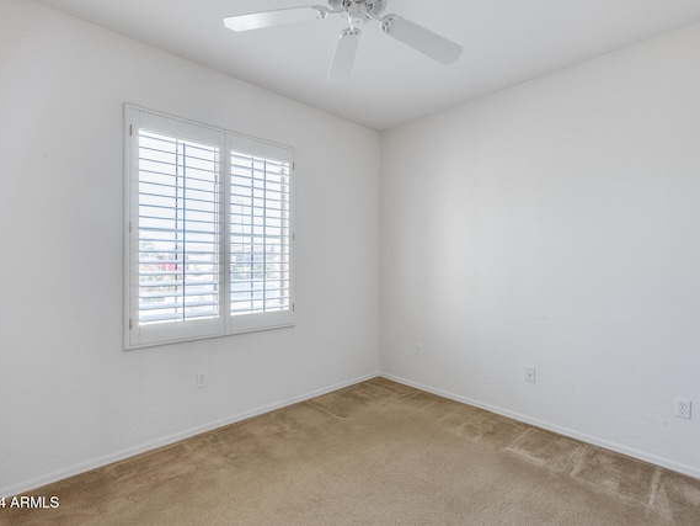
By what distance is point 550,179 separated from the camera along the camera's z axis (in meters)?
2.85

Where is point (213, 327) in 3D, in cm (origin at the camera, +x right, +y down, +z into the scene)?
(-105, 49, 290)

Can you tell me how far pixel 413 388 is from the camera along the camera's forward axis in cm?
382

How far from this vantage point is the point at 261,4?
7.02 ft

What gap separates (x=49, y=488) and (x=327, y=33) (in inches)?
126

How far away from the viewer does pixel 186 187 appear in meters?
2.73

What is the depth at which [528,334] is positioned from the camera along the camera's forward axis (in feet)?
9.77

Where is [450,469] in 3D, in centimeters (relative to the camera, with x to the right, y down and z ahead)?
(64, 131, 232)

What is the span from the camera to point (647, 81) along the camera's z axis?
2.37 m

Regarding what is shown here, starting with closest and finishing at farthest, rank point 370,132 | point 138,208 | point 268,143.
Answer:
point 138,208 < point 268,143 < point 370,132

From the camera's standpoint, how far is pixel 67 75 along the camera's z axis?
7.59 feet

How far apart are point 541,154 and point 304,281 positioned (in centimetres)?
231

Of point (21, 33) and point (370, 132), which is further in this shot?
point (370, 132)

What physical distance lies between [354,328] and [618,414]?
7.81 ft

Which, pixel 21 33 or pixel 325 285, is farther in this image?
pixel 325 285

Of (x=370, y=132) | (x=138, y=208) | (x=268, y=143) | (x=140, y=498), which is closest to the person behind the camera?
(x=140, y=498)

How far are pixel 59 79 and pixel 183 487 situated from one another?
2518mm

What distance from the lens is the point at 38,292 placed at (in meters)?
2.24

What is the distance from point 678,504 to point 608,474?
1.11 ft

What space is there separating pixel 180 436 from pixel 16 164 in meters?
2.02

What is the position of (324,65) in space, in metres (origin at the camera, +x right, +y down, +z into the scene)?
(-0.19, -1.48, 2.79)

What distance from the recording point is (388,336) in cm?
416

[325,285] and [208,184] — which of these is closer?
[208,184]
